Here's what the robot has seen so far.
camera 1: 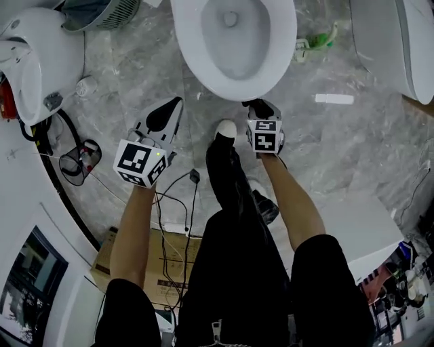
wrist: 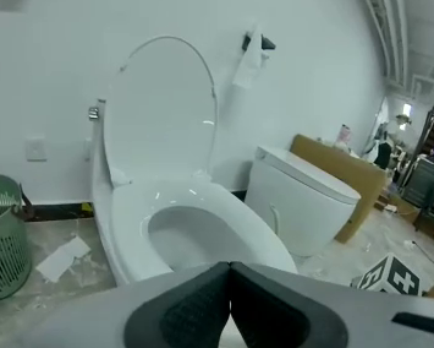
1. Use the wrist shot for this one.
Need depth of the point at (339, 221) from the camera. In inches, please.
approx. 34.4 inches
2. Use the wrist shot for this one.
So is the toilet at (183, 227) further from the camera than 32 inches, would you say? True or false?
false
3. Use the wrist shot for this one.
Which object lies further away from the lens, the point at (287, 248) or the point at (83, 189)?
the point at (287, 248)
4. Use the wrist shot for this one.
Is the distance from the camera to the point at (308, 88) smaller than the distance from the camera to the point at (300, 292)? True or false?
false
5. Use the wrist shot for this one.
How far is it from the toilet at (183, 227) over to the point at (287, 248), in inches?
approx. 31.0 inches
